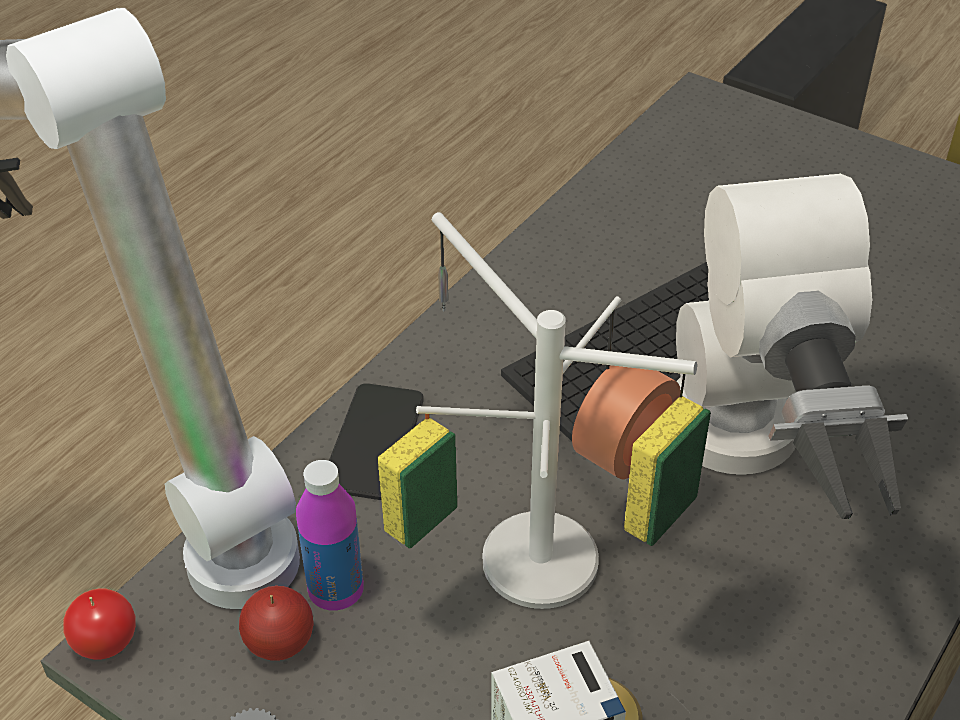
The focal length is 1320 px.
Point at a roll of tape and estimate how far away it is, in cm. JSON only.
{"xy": [619, 414], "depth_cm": 117.4}
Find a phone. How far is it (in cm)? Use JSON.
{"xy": [372, 434], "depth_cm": 140.1}
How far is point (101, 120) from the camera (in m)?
1.00
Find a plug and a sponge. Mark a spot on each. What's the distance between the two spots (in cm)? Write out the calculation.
Plug: pixel (443, 286), depth ~ 123.0 cm
Sponge: pixel (666, 470), depth ~ 103.5 cm
Gap across the image ~ 23.8 cm
Depth gap = 123.0 - 103.5 = 19.5 cm
Distance = sqrt(gap across the image**2 + depth gap**2) = sqrt(23.8**2 + 19.5**2) = 30.8 cm
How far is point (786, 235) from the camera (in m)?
1.14
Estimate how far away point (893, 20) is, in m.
3.37
